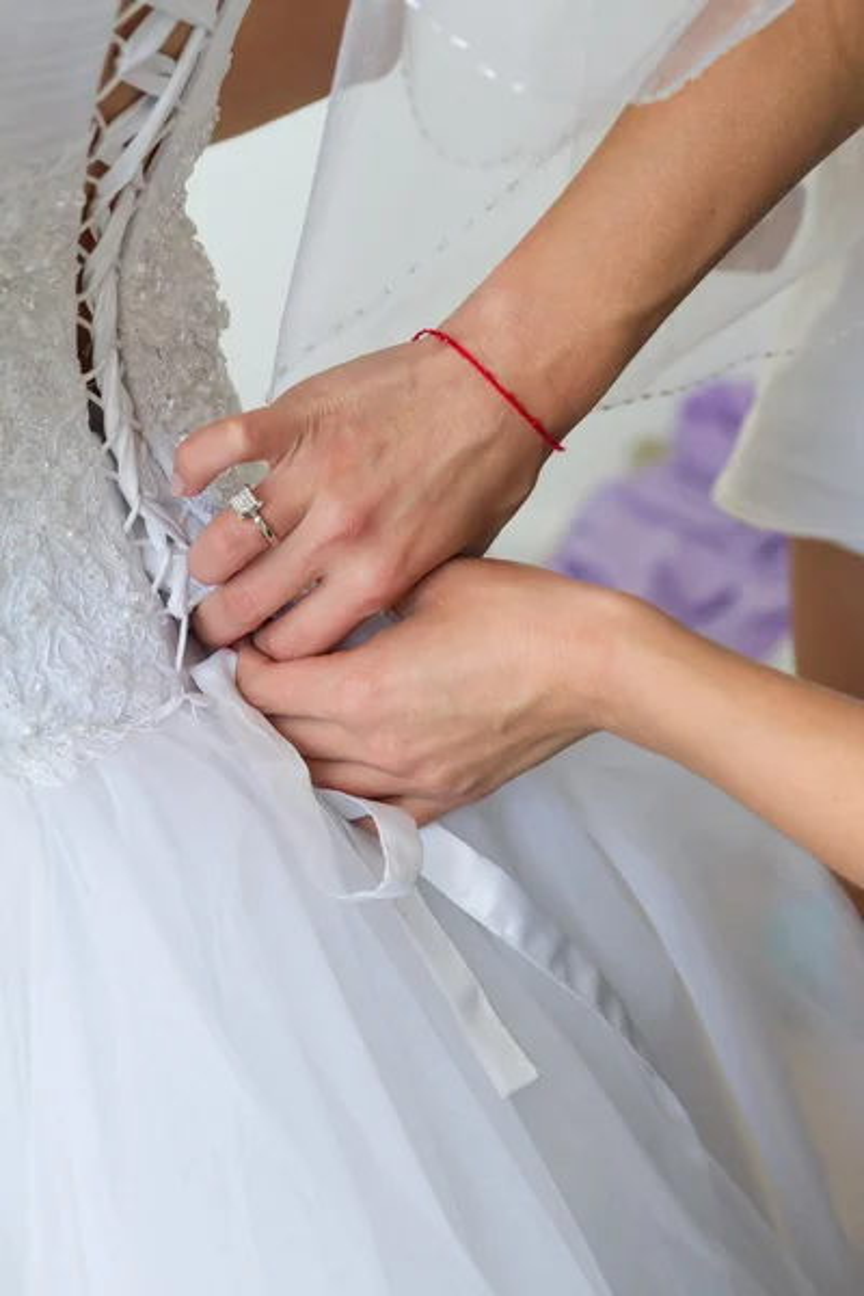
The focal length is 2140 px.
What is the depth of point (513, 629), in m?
0.691
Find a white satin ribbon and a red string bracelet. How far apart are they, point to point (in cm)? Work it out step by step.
White satin ribbon: at (461, 891), depth ≈ 72.7 cm
Red string bracelet: at (493, 383), depth ≈ 71.2 cm
Difference across the image ≈ 17.1 cm
Depth difference = 72.7 - 71.2 = 1.5 cm
Distance = sqrt(difference across the image^2 + depth difference^2) = sqrt(17.1^2 + 1.5^2) = 17.2 cm
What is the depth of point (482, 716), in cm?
70.4
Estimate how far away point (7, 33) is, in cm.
58.0
